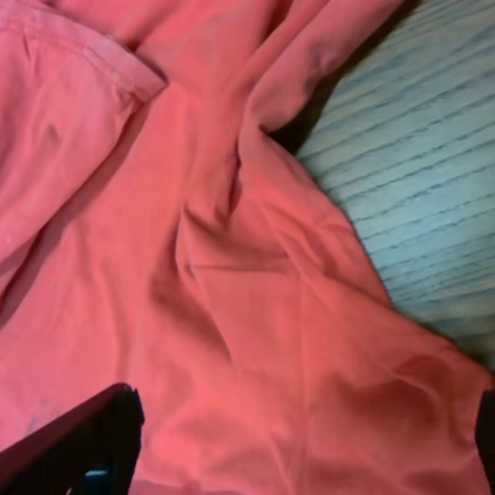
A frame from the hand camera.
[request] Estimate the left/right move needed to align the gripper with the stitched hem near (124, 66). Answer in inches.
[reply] Close to 4.2 in to the left.
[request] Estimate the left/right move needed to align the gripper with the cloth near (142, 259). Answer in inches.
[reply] Close to 3.8 in to the left.
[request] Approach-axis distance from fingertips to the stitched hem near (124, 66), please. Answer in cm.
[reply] That'd be 19.9 cm.
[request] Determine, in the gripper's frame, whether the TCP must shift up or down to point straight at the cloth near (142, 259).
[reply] You'd move down.
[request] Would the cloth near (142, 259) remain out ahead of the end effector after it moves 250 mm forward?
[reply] No
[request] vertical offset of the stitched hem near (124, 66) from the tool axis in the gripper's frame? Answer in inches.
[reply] It's 2.3 in up.
